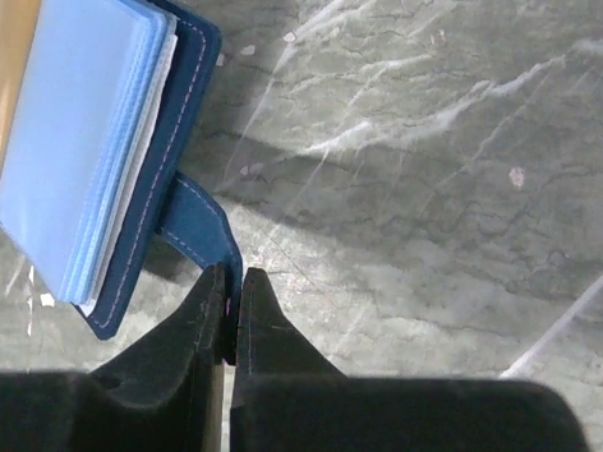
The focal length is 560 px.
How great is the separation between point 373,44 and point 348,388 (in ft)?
0.447

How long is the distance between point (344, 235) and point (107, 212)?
0.071 meters

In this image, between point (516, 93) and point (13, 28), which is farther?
point (13, 28)

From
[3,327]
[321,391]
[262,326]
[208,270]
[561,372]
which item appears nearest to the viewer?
[321,391]

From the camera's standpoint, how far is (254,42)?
0.540 feet

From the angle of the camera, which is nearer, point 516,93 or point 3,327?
point 516,93

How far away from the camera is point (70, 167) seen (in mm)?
164

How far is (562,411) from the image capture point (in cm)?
3.4

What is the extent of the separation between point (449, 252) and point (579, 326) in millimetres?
39

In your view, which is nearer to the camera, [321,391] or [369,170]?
[321,391]

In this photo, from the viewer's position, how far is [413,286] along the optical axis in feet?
0.552

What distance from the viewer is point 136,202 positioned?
15.9 cm

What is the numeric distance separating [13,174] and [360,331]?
0.129 m

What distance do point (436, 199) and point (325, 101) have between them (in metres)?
0.043

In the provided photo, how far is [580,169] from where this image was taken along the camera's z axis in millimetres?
147

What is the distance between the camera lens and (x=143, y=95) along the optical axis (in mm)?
145

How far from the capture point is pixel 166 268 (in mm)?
195

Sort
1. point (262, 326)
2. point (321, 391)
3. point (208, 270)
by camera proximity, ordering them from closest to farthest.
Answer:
point (321, 391)
point (262, 326)
point (208, 270)

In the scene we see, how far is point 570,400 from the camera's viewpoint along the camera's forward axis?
6.40 inches

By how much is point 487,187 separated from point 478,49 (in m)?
0.037

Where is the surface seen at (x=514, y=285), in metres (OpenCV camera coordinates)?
(0.059, 0.016, 0.159)

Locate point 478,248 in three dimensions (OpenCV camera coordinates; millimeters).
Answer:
(49, 6, 160)

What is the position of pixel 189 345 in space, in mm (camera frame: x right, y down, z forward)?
(-18, 19, 90)
